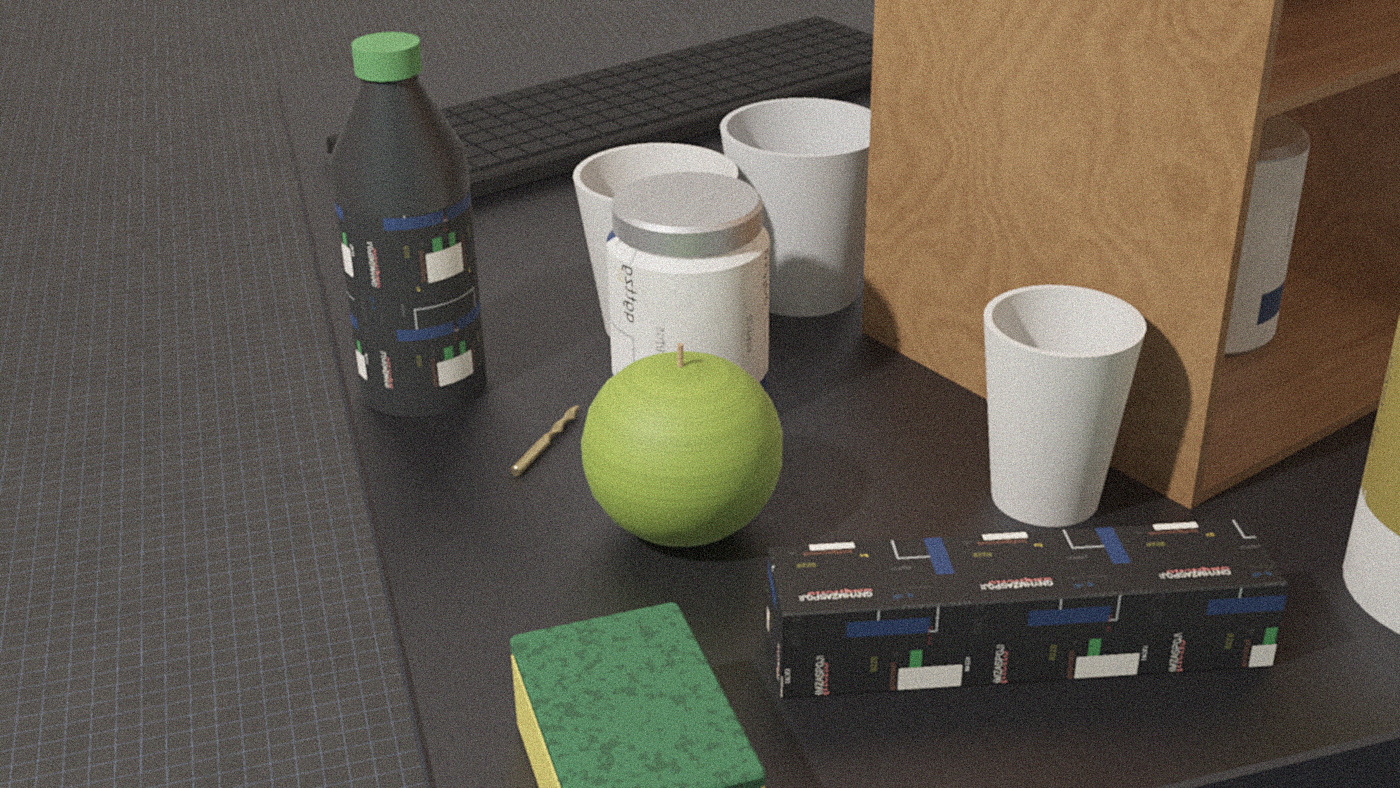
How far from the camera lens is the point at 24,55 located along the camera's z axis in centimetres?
356.3

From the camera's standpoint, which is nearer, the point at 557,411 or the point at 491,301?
the point at 557,411

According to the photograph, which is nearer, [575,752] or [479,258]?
[575,752]

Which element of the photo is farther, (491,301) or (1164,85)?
(491,301)

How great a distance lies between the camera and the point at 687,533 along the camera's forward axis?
64.8 cm

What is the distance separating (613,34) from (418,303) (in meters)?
2.996

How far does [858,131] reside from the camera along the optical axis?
868 mm

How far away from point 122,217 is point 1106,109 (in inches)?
94.63

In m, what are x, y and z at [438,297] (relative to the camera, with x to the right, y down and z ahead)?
(-0.122, -0.045, 0.749)

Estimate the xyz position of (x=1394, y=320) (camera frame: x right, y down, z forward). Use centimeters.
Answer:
(36.2, -3.8, 83.7)

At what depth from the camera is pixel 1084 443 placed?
2.172 feet

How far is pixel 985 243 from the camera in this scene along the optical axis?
750mm

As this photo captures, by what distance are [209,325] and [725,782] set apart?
205.6 cm

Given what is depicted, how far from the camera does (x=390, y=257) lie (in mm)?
734

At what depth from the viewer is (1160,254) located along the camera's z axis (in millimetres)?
667

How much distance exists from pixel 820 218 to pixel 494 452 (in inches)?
8.34

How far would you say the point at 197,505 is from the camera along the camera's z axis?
197.8cm
